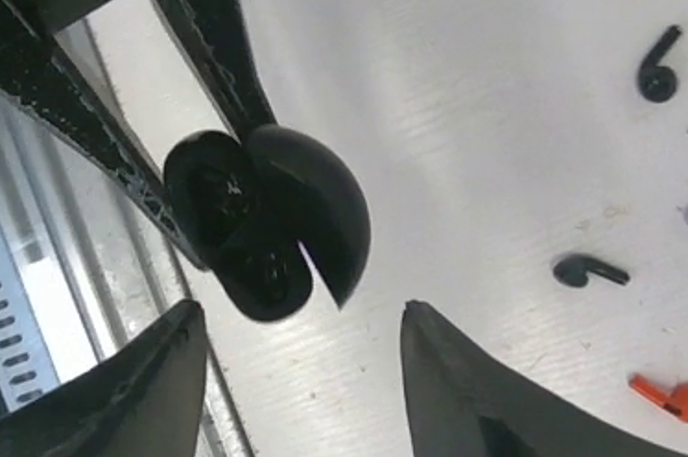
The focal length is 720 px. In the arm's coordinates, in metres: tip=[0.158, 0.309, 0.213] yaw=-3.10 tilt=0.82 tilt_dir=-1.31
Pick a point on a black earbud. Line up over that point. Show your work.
Black earbud: pixel (653, 78)
Where the gripper would land: (321, 300)
Offset right in the image: about 0.106 m
Offset up in the image: about 0.069 m
Image right, in the arm's axes = (cos(yaw), sin(yaw)) = (cos(-3.10), sin(-3.10)) = (-0.999, -0.042)
Image up, in the arm's axes = (-sin(yaw), cos(yaw)) = (0.042, -0.999)
Move = offset right * image right + offset up * image up = 0.106 * (-0.999, -0.042) + 0.069 * (0.042, -0.999) = (-0.103, -0.073) m
Target = tip + move = (0.158, 0.309) + (-0.103, -0.073) = (0.055, 0.236) m
Distance to move = sqrt((-0.103)^2 + (-0.073)^2) = 0.126 m
Lined up before moving (within 0.02 m)? 0.126 >= 0.02, so no
